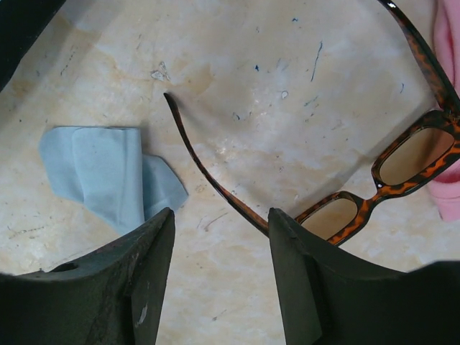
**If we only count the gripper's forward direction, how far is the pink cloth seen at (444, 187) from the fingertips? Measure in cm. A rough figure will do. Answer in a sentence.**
For the fingertips to be even with the pink cloth seen at (444, 187), the arm must advance 5 cm.

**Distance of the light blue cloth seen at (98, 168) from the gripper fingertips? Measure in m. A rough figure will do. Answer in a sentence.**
The distance from the fingertips to the light blue cloth seen at (98, 168) is 0.11 m.

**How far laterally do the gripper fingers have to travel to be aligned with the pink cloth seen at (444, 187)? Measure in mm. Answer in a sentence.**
The left/right gap between the gripper fingers and the pink cloth seen at (444, 187) measures 165 mm right.

